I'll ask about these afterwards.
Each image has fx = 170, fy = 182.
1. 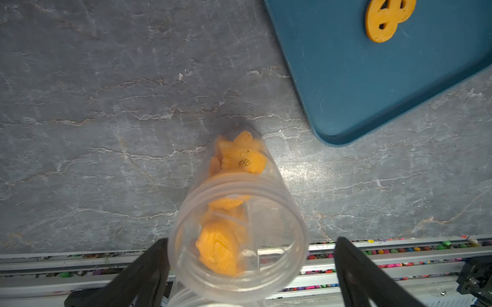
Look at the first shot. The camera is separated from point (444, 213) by 0.248 m.
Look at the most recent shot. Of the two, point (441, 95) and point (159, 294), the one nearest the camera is point (159, 294).
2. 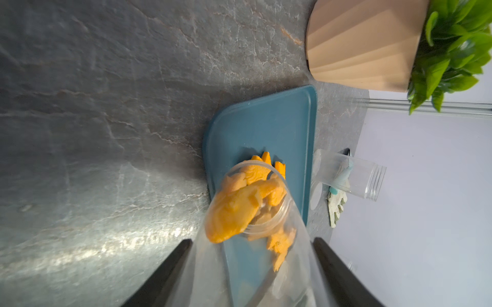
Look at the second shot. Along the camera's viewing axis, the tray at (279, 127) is 0.234 m out.
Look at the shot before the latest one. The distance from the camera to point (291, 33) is 0.156 m.
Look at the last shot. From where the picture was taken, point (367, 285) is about 0.715 m away.
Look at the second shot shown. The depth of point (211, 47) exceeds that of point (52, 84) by 0.056 m.
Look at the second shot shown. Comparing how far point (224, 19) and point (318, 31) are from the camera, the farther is point (318, 31).
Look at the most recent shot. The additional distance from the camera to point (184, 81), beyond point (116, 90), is 0.028 m.
